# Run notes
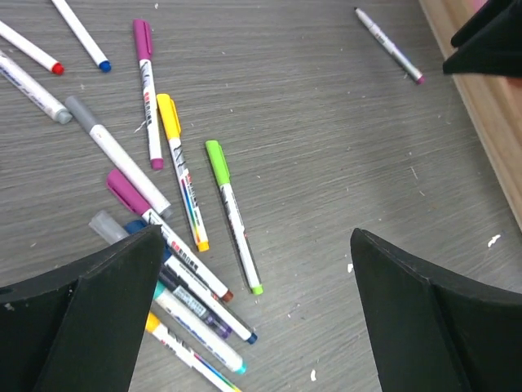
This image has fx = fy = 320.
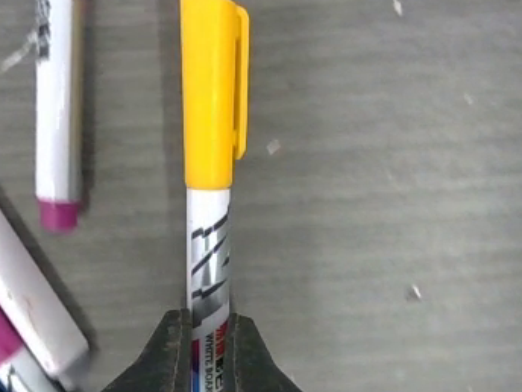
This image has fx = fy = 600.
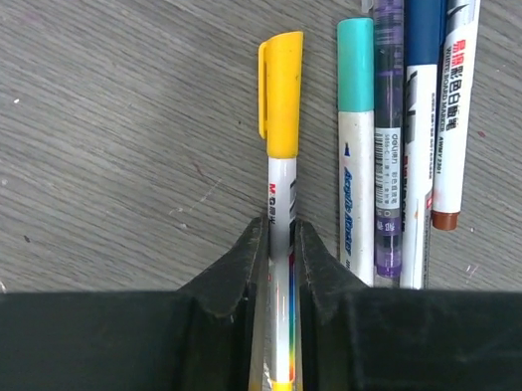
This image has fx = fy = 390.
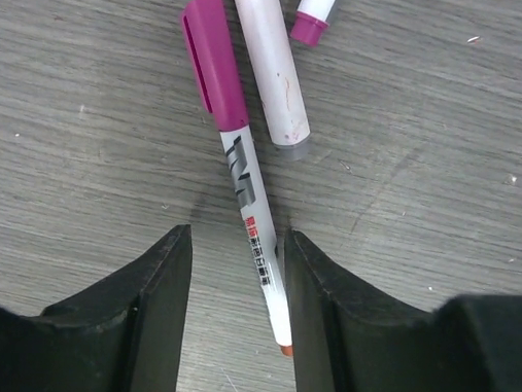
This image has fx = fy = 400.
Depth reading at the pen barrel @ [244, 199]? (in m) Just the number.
0.141
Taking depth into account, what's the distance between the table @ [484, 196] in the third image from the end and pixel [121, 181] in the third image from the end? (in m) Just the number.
0.091
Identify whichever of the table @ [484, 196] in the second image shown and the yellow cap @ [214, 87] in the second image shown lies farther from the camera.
table
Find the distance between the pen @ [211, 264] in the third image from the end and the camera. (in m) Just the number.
0.137
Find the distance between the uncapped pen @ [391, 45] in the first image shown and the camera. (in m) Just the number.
0.416
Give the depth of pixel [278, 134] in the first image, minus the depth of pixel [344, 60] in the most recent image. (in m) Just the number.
0.195
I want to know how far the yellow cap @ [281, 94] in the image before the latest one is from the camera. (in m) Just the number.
0.127
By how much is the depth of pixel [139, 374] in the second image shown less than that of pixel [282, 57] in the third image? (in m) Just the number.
0.026
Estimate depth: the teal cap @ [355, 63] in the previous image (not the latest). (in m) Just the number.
0.127
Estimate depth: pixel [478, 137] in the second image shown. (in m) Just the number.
0.152
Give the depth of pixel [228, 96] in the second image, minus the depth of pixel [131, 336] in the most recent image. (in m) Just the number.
0.063
